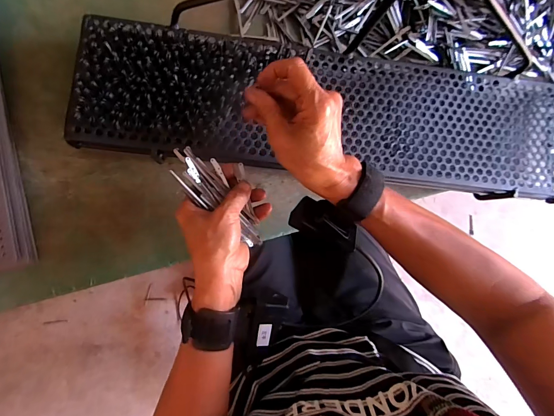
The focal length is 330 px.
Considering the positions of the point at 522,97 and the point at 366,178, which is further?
the point at 522,97

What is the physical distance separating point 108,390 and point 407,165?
3.146 feet

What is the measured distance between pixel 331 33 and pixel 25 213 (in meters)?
0.450

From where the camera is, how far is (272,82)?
0.920ft

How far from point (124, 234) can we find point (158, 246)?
0.146 feet

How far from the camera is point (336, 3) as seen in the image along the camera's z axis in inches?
16.67

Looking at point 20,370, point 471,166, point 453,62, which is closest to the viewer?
point 471,166

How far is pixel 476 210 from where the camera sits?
1.101 m

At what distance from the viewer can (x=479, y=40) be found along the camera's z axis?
45.8 centimetres

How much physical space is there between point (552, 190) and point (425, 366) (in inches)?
10.47

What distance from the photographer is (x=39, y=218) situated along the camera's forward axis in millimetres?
377

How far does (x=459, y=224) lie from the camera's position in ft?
3.643

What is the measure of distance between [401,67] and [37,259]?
0.496 metres

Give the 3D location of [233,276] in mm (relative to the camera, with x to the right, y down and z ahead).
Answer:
(-41, 62, 303)

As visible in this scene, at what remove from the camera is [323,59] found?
385 millimetres

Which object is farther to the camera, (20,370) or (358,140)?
(20,370)

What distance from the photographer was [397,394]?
29.5cm

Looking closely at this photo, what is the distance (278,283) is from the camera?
18.65 inches

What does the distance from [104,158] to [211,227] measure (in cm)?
19.7

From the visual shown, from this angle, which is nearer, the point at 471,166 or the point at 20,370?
the point at 471,166

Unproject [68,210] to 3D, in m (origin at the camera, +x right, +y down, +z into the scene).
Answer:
(-0.259, 0.003, 0.387)

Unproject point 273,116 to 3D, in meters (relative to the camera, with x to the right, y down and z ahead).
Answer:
(-0.004, -0.081, 0.286)

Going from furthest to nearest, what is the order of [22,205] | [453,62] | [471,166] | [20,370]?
1. [20,370]
2. [453,62]
3. [471,166]
4. [22,205]
